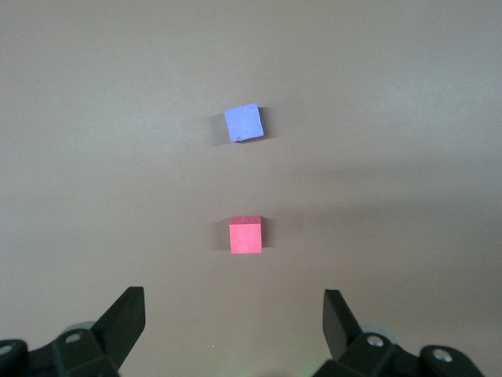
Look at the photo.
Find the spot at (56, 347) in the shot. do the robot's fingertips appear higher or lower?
In the shot, the robot's fingertips appear higher than the spot at (56, 347).
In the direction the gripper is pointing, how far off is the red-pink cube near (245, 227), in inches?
The red-pink cube near (245, 227) is 16.5 in ahead.
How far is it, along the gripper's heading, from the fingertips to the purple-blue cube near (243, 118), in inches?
The purple-blue cube near (243, 118): 15.8 in.
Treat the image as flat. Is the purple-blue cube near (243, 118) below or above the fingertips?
The purple-blue cube near (243, 118) appears above the fingertips in the image.
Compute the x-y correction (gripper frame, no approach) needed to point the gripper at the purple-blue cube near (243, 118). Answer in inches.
Move the gripper 0.3 in left and 6.3 in up.
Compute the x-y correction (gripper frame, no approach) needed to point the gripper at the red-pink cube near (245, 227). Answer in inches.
Aligning the claw with the red-pink cube near (245, 227) in the gripper's frame takes 0.3 in left and 1.7 in down.
